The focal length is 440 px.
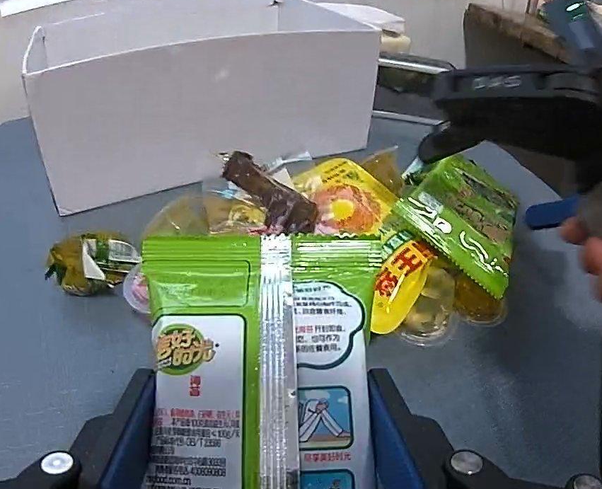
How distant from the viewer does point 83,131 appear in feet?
0.891

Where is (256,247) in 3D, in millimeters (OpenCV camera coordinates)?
(-14, 1, 133)

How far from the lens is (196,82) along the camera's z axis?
0.291 meters

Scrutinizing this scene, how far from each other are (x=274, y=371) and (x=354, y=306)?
0.030 meters

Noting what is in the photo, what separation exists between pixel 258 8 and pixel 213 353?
473mm

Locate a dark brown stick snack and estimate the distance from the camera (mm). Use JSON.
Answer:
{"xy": [268, 197], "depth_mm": 265}

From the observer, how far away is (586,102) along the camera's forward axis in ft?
0.488

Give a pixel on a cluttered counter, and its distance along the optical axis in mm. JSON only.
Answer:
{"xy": [511, 30], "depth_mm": 640}

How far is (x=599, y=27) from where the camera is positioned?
15.9 cm

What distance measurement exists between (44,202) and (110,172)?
7.5 cm

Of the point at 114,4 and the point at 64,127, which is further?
the point at 114,4

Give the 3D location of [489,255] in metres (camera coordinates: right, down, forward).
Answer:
(0.108, 0.005, 0.233)

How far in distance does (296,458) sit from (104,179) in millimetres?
275

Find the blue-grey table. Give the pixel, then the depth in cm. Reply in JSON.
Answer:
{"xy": [3, 342], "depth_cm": 21.0}

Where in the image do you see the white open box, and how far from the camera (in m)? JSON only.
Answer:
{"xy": [201, 108], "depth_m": 0.306}

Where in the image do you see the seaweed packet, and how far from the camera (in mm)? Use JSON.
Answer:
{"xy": [462, 214], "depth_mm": 253}

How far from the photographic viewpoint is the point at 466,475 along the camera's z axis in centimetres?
7.1

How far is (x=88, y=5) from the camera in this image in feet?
1.507

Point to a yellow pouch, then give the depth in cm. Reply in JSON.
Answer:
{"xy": [353, 207], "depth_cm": 26.2}

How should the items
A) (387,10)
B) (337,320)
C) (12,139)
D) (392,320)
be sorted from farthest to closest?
(387,10)
(12,139)
(392,320)
(337,320)

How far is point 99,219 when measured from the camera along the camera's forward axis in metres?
0.304

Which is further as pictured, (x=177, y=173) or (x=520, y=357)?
(x=177, y=173)

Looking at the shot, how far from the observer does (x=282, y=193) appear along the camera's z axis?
0.259 meters
